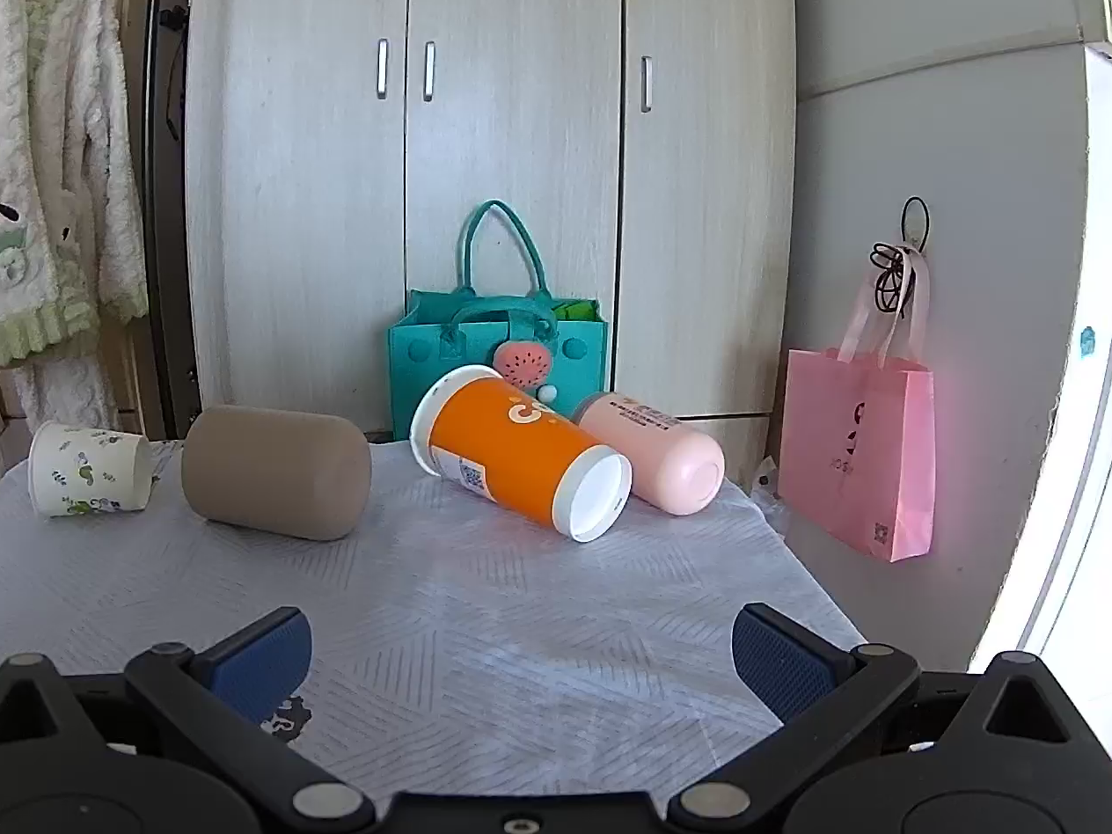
<question>How wide is the beige cylinder at (283, 471), for grasping purposes? (Unit: inches) No need to be exact.</question>
<answer>about 3 inches</answer>
<question>How wide is the pink bottle, for grasping purposes? (Unit: inches) No need to be exact.</question>
<answer>about 2 inches</answer>
<question>So how long's the pink bottle? (Unit: inches) No need to be exact.</question>
<answer>about 4 inches</answer>
